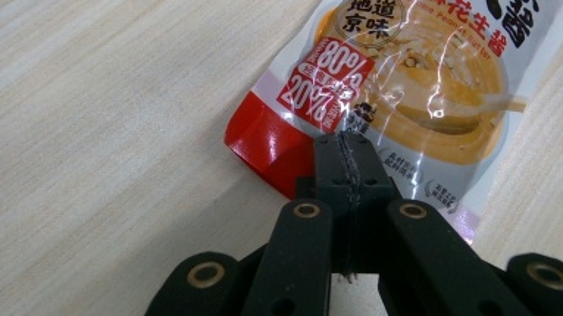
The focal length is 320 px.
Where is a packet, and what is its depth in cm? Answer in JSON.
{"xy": [412, 62], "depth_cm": 10.8}
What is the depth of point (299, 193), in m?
0.09
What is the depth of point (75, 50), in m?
0.11
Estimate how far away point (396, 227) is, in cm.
6.6
